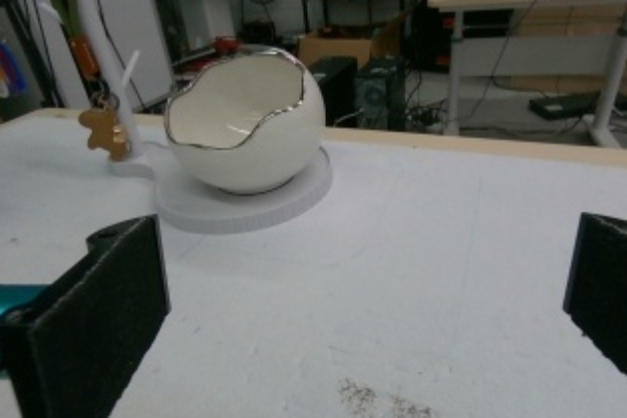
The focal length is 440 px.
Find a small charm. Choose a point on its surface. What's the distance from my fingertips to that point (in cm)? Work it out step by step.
Where the fingertips would meet: pixel (353, 240), depth ≈ 11.2 cm
Small charm: pixel (96, 119), depth ≈ 42.7 cm
Ahead = object depth − fingertip depth = 42.7 − 11.2 = 31.5 cm
Right of the fingertips ≈ -22.9 cm
Down from the fingertips ≈ -10.1 cm
Total distance = √(ahead² + right² + down²) = √(31.5² + (-22.9)² + (-10.1)²) = 40.2 cm
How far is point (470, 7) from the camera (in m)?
1.247
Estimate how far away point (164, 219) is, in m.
0.373
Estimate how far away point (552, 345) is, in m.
0.236
